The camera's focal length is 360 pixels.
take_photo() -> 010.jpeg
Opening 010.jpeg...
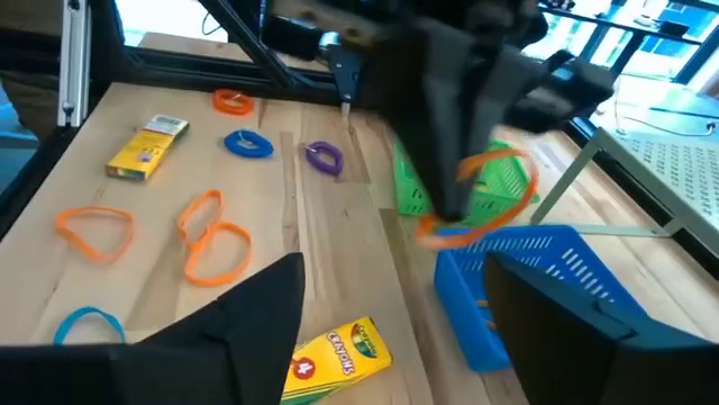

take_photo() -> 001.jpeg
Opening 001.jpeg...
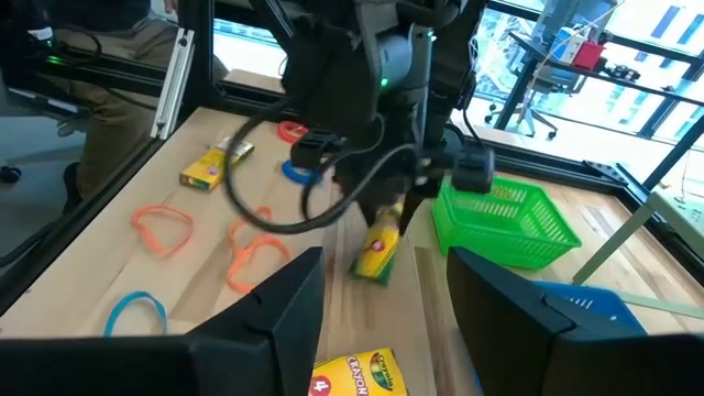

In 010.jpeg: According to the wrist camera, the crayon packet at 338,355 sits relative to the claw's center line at 5.4 inches down.
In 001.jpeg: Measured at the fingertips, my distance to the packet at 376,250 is 9.2 inches.
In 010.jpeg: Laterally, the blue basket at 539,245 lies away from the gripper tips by 6.3 inches to the right.
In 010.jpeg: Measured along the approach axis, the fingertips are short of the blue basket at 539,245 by 8.8 inches.
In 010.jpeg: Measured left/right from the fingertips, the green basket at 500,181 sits 6.1 inches to the right.
